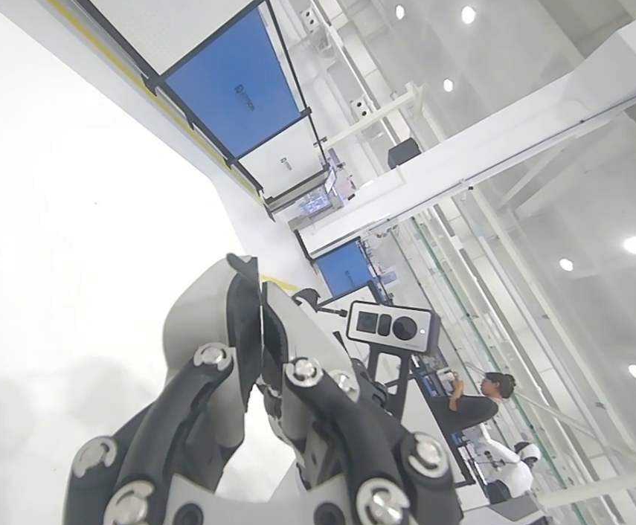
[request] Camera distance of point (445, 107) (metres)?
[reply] That's 5.17 m.
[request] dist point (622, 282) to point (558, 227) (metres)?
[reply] Roughly 0.88 m.
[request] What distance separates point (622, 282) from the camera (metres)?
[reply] Depth: 4.15 m.
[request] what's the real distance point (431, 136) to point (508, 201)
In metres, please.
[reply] I get 1.39 m.
